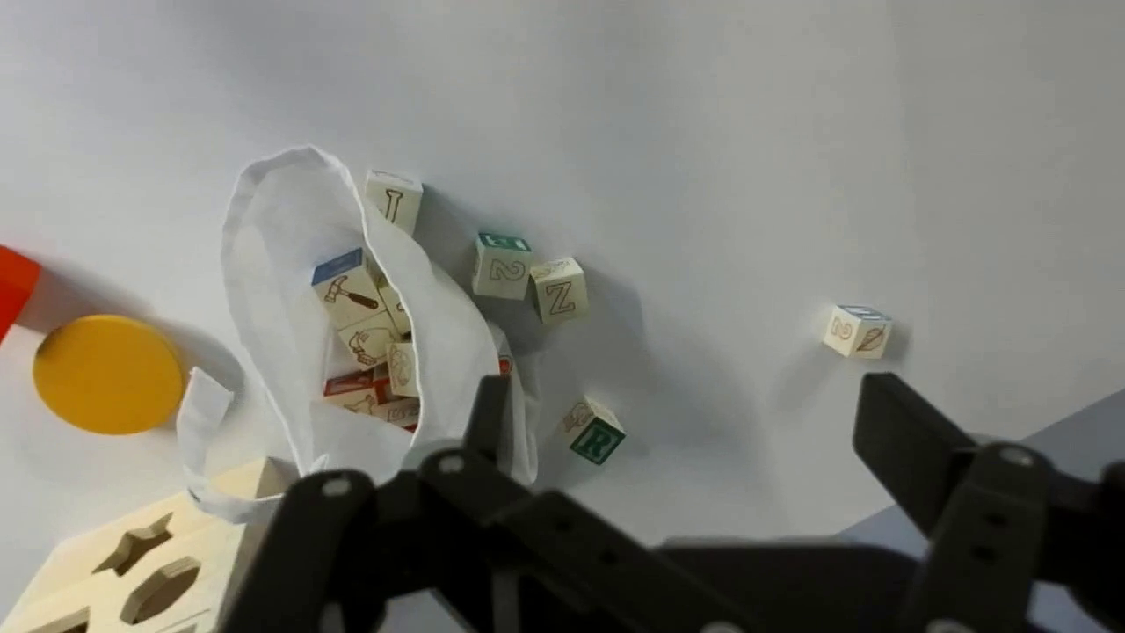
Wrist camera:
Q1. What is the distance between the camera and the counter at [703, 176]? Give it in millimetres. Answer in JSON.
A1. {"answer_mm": 411}

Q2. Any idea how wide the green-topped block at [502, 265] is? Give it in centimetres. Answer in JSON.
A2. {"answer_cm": 3.1}

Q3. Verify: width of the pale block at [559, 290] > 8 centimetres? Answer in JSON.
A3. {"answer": false}

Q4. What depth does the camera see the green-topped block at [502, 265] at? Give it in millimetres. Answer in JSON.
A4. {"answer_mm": 373}

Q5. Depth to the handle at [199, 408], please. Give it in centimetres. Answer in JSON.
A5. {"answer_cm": 38.2}

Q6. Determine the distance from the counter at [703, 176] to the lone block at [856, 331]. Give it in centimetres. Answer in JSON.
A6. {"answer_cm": 15.6}

